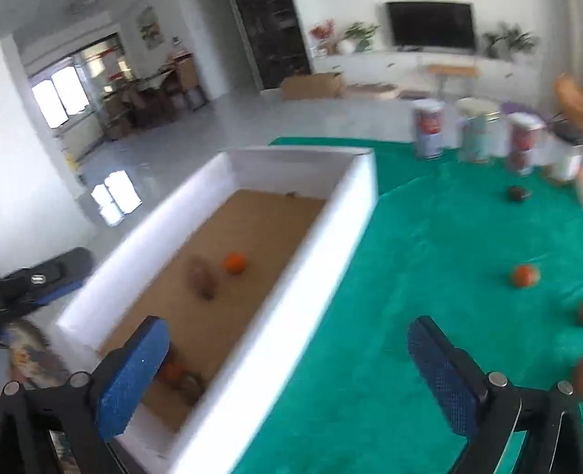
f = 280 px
Query: Which of these two is further from the camera: the surface at (165, 149), the dark television at (432, 25)?
a: the dark television at (432, 25) b: the surface at (165, 149)
Result: b
Query: Which of these two is further from the camera: the green cloth at (443, 288), the dark fruit at (518, 194)?
a: the green cloth b: the dark fruit
Result: b
Query: Which of these two is further from the camera: the surface at (395, 102), the surface at (162, 134)?
a: the surface at (395, 102) b: the surface at (162, 134)
Result: b
Query: Which of these two is further from the camera: the surface at (506, 305), the surface at (251, 119)?
a: the surface at (251, 119) b: the surface at (506, 305)
Result: a
Query: Which of these two is further from the camera: the surface at (112, 167), the surface at (42, 221)?
a: the surface at (42, 221) b: the surface at (112, 167)
Result: b
